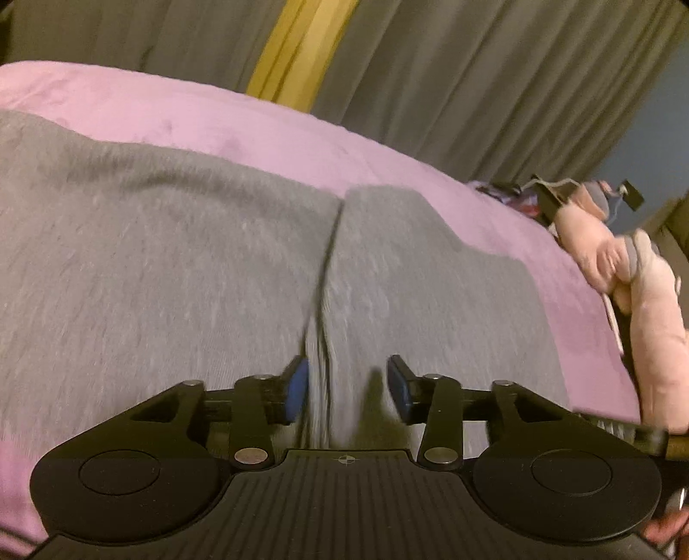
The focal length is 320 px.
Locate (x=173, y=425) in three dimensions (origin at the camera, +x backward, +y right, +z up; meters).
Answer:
(-0.065, -0.042, -0.034)

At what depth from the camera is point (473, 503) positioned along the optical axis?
45mm

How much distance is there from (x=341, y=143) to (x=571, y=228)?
0.586 metres

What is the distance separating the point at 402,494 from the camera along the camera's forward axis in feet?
0.164

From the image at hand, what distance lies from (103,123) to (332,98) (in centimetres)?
88.2

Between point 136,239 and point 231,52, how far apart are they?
0.972m

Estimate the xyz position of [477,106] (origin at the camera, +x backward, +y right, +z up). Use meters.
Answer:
(-1.046, 0.520, 0.703)

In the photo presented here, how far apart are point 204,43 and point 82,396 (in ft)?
3.575

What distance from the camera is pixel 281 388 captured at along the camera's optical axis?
97 mm

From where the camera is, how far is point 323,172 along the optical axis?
33.5 centimetres

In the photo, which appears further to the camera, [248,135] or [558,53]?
[558,53]

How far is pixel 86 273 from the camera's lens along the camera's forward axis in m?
0.143

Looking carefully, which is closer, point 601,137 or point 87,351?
point 87,351

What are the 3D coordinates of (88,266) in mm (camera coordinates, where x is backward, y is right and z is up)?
(-146, -152, 11)

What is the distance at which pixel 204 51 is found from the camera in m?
0.760

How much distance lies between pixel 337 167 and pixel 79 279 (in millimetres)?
295

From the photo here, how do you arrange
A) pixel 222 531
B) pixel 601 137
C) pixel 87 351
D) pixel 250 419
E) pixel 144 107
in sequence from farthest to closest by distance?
1. pixel 601 137
2. pixel 144 107
3. pixel 87 351
4. pixel 250 419
5. pixel 222 531

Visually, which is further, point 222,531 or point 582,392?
point 582,392

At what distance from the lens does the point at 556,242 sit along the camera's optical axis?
670 mm

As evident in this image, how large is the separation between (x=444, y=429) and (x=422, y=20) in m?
1.143

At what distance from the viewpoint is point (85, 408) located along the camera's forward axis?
0.106 metres

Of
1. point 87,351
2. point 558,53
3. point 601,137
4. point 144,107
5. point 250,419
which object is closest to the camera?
point 250,419

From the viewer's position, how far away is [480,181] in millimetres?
1358
